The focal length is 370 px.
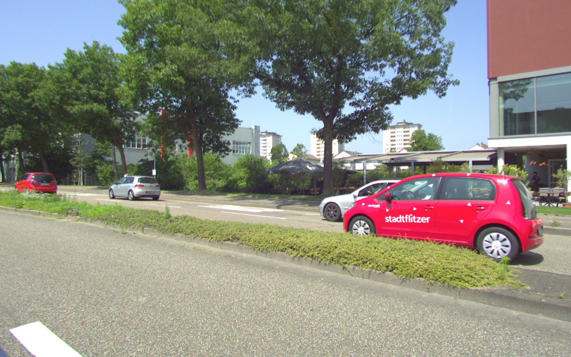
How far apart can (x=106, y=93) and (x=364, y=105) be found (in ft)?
80.7

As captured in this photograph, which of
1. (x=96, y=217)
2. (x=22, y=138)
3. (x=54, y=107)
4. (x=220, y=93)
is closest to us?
(x=96, y=217)

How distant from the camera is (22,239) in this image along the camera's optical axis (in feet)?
26.9

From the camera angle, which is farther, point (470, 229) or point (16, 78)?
point (16, 78)

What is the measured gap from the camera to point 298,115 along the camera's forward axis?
72.4ft

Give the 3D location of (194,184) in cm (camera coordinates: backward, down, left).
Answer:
(-4075, 63, 1025)

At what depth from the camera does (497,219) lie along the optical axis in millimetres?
5944

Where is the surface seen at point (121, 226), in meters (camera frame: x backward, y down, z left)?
(-9.17, 1.17, 4.14)

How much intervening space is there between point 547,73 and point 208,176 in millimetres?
34724

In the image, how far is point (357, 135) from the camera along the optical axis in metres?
22.5

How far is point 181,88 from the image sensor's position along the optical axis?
79.3 ft

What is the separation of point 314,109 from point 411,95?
570 centimetres

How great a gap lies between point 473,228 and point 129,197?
19102mm

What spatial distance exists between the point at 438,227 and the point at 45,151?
188 feet

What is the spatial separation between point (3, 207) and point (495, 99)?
25558 mm

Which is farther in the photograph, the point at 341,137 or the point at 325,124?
the point at 341,137

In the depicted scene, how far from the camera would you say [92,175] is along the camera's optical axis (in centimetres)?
5399

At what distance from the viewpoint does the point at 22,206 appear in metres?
13.7

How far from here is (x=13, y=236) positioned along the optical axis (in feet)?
27.8

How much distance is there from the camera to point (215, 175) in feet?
151

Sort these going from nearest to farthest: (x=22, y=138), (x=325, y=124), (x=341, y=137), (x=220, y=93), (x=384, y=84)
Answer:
(x=384, y=84), (x=325, y=124), (x=341, y=137), (x=220, y=93), (x=22, y=138)

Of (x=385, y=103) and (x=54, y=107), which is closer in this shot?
(x=385, y=103)

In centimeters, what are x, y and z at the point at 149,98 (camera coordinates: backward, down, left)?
(-2629, -566, 992)
